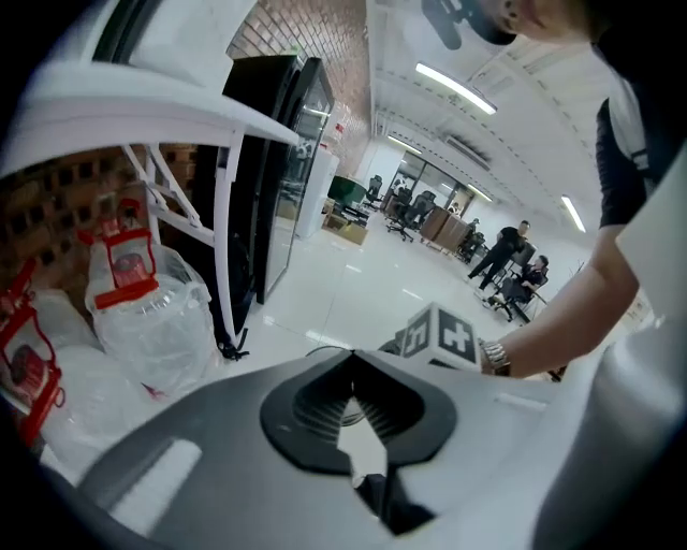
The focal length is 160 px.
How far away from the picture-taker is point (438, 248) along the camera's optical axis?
3932 millimetres

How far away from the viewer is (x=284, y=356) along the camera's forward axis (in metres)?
0.640

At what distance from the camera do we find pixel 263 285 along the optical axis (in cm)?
70.8

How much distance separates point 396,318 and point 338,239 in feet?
3.956

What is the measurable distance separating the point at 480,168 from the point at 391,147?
8.186 feet

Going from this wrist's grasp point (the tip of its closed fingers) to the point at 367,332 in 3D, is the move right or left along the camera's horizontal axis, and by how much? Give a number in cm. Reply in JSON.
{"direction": "right", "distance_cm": 11.0}

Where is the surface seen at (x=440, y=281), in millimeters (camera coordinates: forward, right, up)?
(2172, 1348, -149)

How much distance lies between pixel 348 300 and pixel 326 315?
232 millimetres

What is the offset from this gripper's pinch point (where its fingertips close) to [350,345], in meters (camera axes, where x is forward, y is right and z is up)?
(0.710, 0.005, -0.340)

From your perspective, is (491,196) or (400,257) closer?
(400,257)

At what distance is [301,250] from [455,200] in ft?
16.172

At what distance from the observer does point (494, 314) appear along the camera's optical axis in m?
2.121

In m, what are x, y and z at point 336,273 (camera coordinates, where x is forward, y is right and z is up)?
(1.330, -0.095, -0.013)

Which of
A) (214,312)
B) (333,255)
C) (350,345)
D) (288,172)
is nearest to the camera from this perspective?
(214,312)

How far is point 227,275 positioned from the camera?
37.6 cm

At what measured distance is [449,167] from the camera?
3799 mm

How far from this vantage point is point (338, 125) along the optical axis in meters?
1.102

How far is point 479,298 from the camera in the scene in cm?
240.3

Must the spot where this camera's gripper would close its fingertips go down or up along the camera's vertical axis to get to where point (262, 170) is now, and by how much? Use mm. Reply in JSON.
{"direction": "up", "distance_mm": 411}

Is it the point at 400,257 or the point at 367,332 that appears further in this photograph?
the point at 400,257

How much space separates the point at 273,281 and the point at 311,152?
0.705 m

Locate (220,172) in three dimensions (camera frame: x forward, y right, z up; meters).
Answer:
(0.226, -0.236, 0.185)

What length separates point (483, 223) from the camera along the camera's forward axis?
397.7 centimetres

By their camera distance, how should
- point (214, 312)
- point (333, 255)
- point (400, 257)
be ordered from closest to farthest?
point (214, 312), point (333, 255), point (400, 257)

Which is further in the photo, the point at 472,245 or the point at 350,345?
the point at 472,245

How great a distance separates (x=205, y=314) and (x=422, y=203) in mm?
3446

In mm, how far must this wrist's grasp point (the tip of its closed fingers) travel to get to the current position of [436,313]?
94
